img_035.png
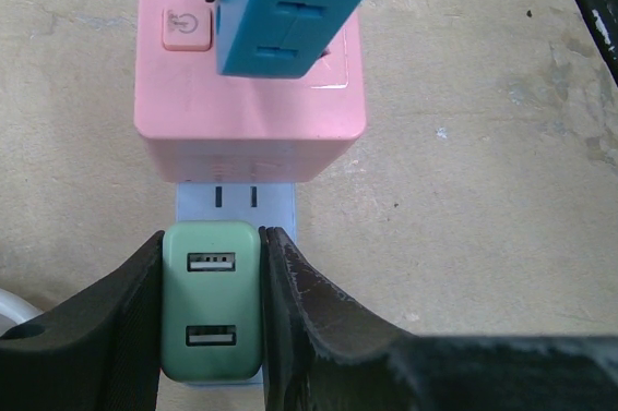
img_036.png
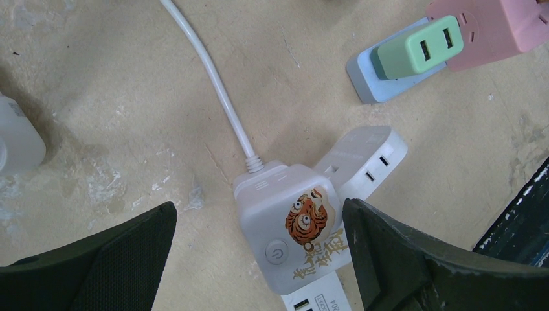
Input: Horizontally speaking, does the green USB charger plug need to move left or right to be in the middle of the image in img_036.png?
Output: left
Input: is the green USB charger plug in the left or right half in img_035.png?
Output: left
